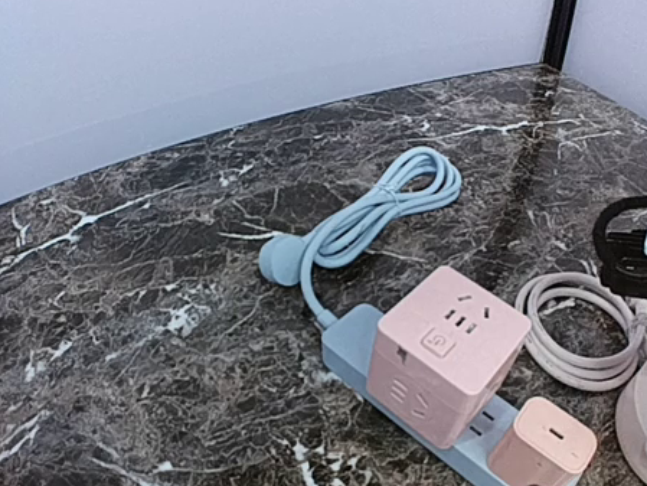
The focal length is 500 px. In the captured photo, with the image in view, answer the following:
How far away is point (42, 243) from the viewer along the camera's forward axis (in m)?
0.399

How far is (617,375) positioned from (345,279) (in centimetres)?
21.5

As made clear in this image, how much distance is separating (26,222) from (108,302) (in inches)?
6.26

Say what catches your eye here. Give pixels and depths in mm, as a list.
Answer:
- small pink charger (542,447): 196 mm
- blue power strip (352,345): 292 mm
- pink cube socket (445,349): 217 mm

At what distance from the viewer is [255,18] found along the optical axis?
0.515 meters

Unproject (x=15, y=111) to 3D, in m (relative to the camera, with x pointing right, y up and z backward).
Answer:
(-0.313, 0.138, -0.427)

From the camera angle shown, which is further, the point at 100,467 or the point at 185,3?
the point at 185,3

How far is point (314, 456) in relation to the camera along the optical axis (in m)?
0.265

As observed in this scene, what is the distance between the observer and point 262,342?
1.069ft

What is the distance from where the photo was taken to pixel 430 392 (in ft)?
0.727

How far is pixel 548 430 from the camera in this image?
0.665 feet

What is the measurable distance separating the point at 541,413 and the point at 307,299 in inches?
6.79

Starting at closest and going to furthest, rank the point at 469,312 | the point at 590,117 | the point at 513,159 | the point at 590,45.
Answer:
1. the point at 469,312
2. the point at 513,159
3. the point at 590,117
4. the point at 590,45

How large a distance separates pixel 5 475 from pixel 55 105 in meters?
0.367

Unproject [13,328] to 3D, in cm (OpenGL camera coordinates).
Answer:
(-23.7, -6.4, -32.4)

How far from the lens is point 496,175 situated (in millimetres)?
487

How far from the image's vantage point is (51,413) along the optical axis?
27.4cm

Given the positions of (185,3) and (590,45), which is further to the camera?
(590,45)
